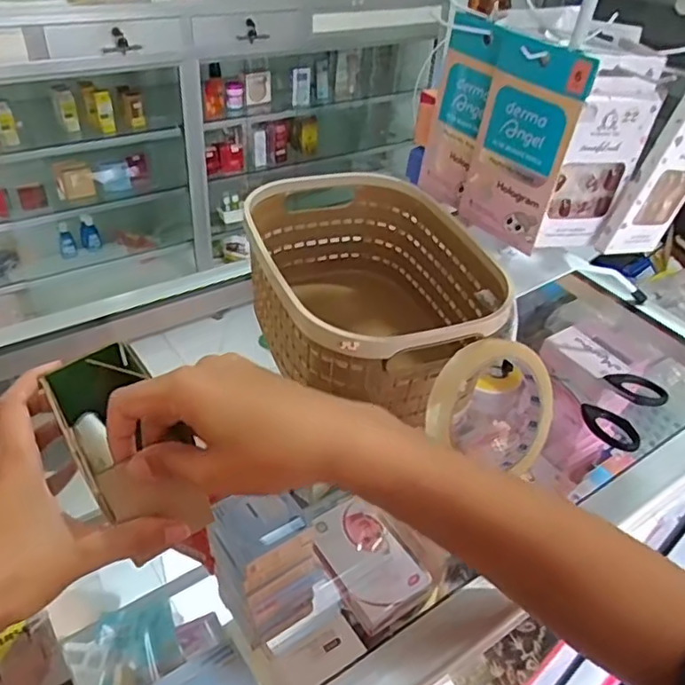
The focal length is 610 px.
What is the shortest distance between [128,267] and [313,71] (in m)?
0.907

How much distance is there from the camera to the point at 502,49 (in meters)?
0.442

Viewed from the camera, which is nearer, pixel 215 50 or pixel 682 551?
pixel 682 551

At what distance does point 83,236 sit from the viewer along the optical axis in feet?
6.002

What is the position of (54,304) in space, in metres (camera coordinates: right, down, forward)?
(-0.871, -0.114, 1.856)

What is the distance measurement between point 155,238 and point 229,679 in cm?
207.5

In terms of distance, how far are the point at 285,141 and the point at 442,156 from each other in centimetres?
156.9

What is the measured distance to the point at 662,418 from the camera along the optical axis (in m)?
0.724

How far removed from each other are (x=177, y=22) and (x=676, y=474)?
152.0 centimetres

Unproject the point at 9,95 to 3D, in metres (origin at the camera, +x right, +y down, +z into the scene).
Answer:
(-0.838, -0.622, 1.543)

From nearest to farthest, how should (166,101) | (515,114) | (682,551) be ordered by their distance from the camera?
(515,114)
(682,551)
(166,101)

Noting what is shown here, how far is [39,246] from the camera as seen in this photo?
173.5 cm

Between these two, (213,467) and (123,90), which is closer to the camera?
(213,467)

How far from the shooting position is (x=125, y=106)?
1.700 meters

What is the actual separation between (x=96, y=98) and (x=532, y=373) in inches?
62.32

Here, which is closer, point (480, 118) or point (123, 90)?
point (480, 118)

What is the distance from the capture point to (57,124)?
5.427 ft

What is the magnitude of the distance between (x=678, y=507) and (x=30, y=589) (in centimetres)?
65.7

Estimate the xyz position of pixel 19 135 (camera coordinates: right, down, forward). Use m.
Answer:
(-0.833, -0.533, 1.579)

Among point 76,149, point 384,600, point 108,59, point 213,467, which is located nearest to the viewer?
point 213,467

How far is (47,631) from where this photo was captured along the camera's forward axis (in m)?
0.449

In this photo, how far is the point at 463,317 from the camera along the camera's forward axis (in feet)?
1.601

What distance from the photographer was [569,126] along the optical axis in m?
0.417
